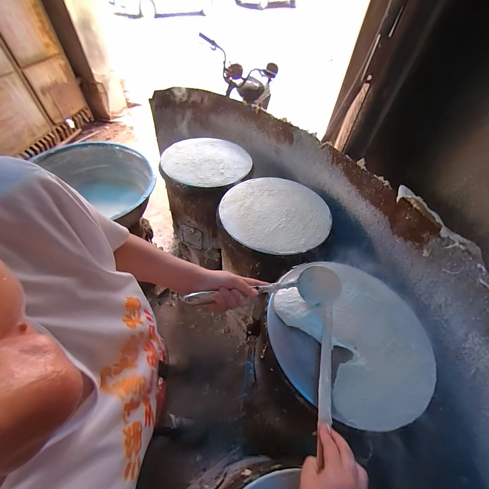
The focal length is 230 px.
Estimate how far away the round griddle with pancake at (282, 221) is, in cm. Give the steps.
Opposite edges: (218, 207), (332, 224)
Real size ≈ 38.5 cm
Size in the image = √((332 − 218)² + (224 − 207)²) = 115 px
Distance from the camera = focal length × real size / size in the image = 230 × 38.5 / 115 = 77.0 cm
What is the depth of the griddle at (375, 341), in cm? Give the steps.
Opposite edges: (269, 343), (431, 343)
Real size ≈ 36.7 cm
Size in the image = 431 − 269 = 162 px
Distance from the camera = focal length × real size / size in the image = 230 × 36.7 / 162 = 52.1 cm
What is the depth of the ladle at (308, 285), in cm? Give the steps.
Opposite edges: (183, 297), (339, 297)
Real size ≈ 32.1 cm
Size in the image = 339 − 183 = 156 px
Distance from the camera = focal length × real size / size in the image = 230 × 32.1 / 156 = 47.3 cm
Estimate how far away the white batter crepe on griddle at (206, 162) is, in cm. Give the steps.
Opposite edges: (159, 164), (252, 164)
Real size ≈ 39.2 cm
Size in the image = 252 − 159 = 93 px
Distance from the camera = focal length × real size / size in the image = 230 × 39.2 / 93 = 96.9 cm
